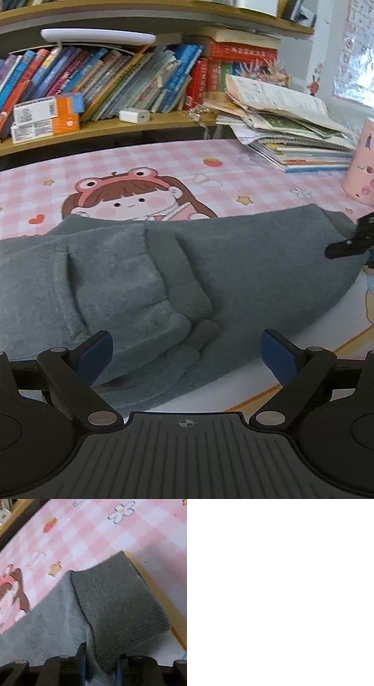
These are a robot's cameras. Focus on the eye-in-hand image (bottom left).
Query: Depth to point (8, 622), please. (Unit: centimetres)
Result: about 32.1cm
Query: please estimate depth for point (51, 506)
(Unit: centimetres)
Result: about 44.4cm
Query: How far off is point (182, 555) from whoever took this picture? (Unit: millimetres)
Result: about 180mm
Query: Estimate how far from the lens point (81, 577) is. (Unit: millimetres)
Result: about 158mm
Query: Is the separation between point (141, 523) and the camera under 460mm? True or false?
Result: true
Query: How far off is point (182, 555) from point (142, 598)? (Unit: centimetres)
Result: about 8.7cm
